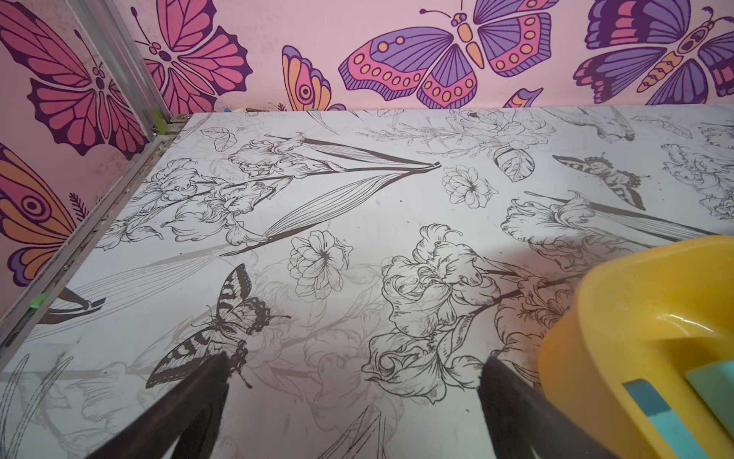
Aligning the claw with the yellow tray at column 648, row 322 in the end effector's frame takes 20 cm right and 5 cm down.
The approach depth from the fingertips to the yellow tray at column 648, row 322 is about 7 cm.
